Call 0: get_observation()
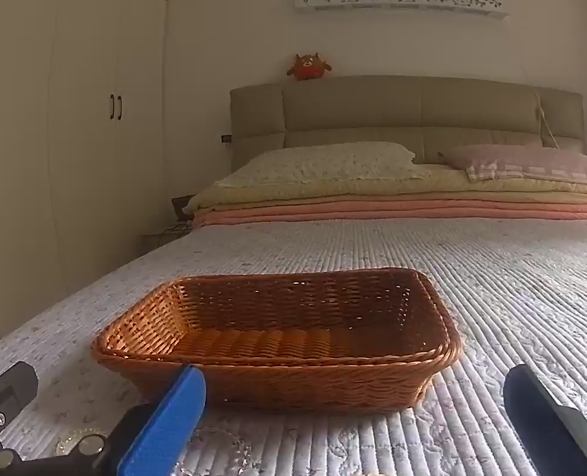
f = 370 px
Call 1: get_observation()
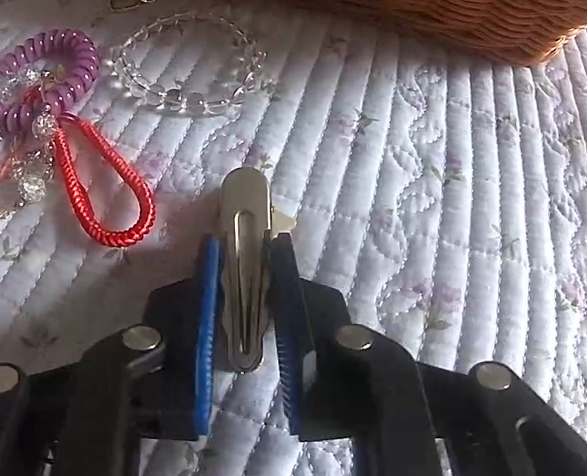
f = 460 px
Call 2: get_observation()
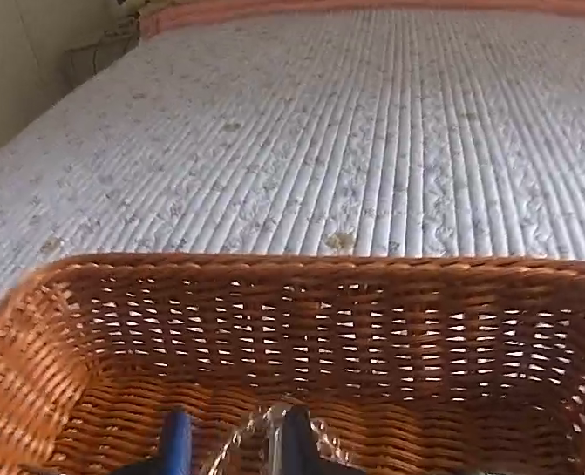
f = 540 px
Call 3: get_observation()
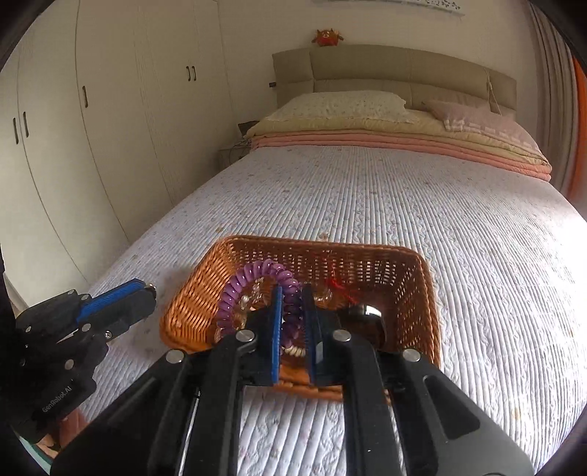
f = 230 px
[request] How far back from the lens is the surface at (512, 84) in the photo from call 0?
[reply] 1.54 m
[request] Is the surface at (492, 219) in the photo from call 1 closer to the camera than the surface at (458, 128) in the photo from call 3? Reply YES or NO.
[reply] YES
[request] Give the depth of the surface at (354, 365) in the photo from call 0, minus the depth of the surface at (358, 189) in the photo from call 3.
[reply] -0.35 m
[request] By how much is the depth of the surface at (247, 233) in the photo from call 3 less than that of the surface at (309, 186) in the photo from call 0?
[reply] 0.77 m
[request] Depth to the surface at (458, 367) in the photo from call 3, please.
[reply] 0.18 m
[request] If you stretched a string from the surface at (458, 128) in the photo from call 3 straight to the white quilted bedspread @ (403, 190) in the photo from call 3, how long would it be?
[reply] 0.62 m
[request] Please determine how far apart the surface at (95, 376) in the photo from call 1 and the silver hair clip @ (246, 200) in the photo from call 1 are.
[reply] 0.07 m
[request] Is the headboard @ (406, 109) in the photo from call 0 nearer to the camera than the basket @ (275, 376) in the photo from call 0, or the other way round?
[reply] the basket
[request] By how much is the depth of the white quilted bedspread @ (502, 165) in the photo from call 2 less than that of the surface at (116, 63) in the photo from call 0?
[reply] 1.18 m
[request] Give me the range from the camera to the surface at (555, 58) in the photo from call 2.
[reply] 0.60 m
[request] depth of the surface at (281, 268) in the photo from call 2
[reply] 0.22 m
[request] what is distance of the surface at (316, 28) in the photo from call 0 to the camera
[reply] 1.78 m
